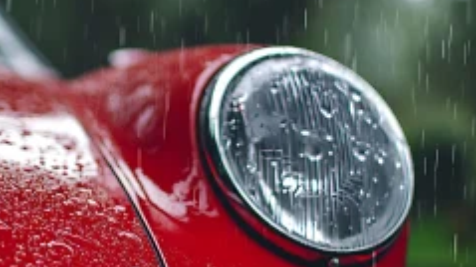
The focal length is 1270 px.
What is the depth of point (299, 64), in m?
1.136
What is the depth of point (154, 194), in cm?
108.7
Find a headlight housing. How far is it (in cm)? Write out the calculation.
Position in the image: (309, 150)
Edges: (222, 70), (397, 232)
Span in pixels = √((397 − 222)² + (232 − 70)²) = 238 px
Physical span ≈ 20.4 cm
Depth = focal length × physical span ÷ span in pixels = 1270 × 20.4 ÷ 238 = 108.9 cm
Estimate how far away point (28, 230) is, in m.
0.983
